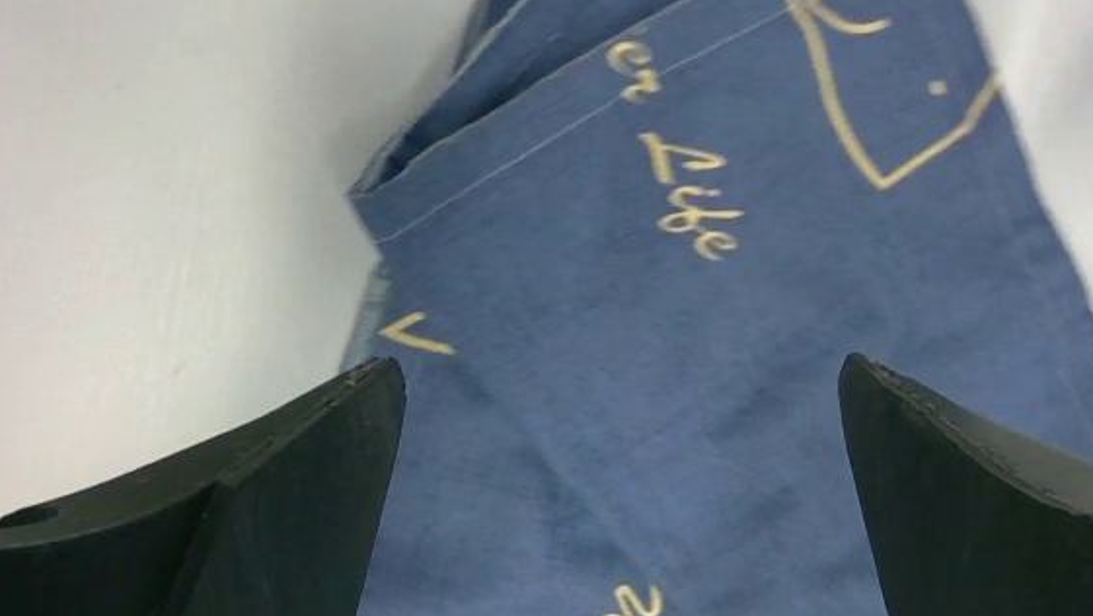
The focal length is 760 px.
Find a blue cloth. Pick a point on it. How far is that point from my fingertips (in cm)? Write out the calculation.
Where the fingertips would meet: pixel (618, 376), depth: about 14.9 cm
Blue cloth: pixel (770, 184), depth: about 32.7 cm
Forward = object depth - fingertip depth = 32.7 - 14.9 = 17.8 cm
Right of the fingertips: about 6.6 cm
Down from the fingertips: about -6.0 cm
Distance = sqrt(forward^2 + right^2 + down^2) = sqrt(17.8^2 + 6.6^2 + (-6.0)^2) = 19.9 cm
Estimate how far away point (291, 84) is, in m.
0.288
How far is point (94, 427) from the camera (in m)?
0.293
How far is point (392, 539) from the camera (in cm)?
31.3
